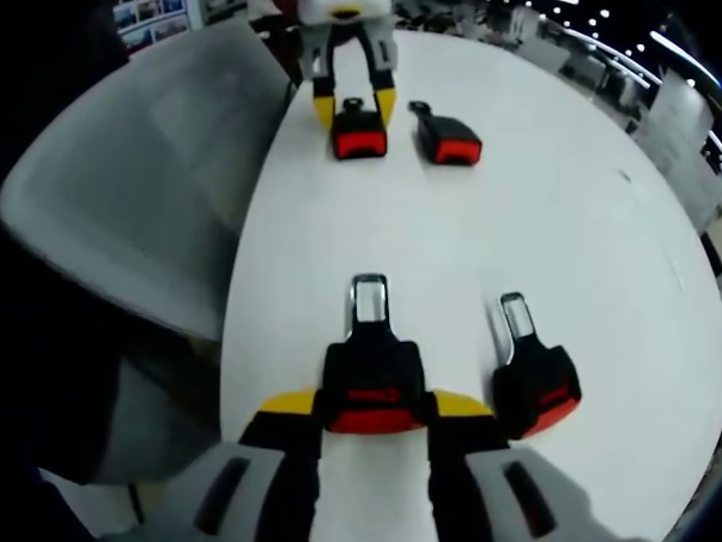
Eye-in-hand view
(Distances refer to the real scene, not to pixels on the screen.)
how far between the point at (267, 343) and the point at (460, 254)
Use a full sentence.

The real-world distance between the point at (267, 343) and the point at (460, 254) is approximately 14.1 cm.

Estimate the camera's range to the point at (497, 139). Use a full sentence.

The distance from the camera to the point at (497, 139) comes out to 25.2 cm.

Compute the depth of the point at (460, 254) in camera coordinates. Use a full sentence.

From the lens, the point at (460, 254) is about 16.9 cm away.

Not the pixel distance, the real one: how far is the point at (497, 139) from the point at (272, 174)? Use a full sentence.

As the crow flies, the point at (497, 139) to the point at (272, 174) is 26.6 cm.

What's the range from the camera to the point at (267, 343)? Use a full sentence.

The distance from the camera to the point at (267, 343) comes out to 14.3 cm.

Which one is more in the foreground, the point at (332, 66) or the point at (534, 278)? Use a full sentence.

Of the point at (332, 66) and the point at (534, 278), the shallower in depth is the point at (534, 278).

What's the distance to the point at (272, 174) from the camera position? Use a full sentence.

From where the picture was taken, the point at (272, 174) is about 22.1 cm away.

